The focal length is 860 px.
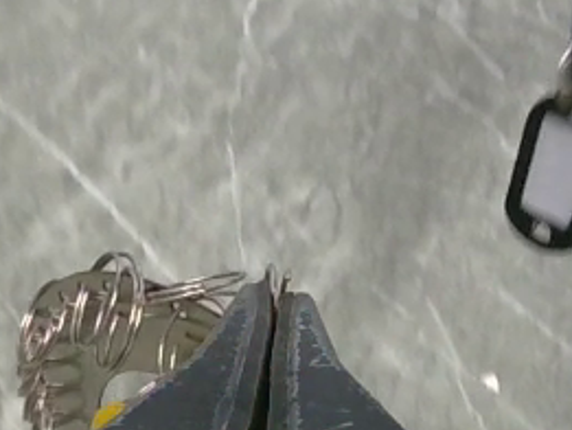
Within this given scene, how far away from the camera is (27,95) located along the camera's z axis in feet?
1.737

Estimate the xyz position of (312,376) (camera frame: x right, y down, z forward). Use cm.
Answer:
(0.3, 1.9, 10.3)

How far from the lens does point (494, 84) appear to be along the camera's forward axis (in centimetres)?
57.1

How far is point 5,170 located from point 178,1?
0.634 feet

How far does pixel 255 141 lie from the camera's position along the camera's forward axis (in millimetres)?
516

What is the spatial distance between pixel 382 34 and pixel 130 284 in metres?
0.426

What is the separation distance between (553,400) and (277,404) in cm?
34.4

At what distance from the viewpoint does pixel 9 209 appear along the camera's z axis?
1.533 feet

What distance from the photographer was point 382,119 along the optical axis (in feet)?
1.765

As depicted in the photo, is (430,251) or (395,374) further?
(430,251)

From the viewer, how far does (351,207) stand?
1.588 ft

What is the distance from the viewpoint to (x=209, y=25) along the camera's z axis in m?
0.593

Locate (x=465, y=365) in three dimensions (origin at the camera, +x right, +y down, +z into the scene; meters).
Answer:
(0.088, 0.073, 0.418)

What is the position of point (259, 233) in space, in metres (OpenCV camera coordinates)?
(-0.014, 0.010, 0.467)

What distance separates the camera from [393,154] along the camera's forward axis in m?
0.516

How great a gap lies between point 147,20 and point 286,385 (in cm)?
52.3

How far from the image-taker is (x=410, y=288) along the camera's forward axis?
448mm

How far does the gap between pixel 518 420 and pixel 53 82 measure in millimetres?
342

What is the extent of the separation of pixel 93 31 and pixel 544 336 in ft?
1.149
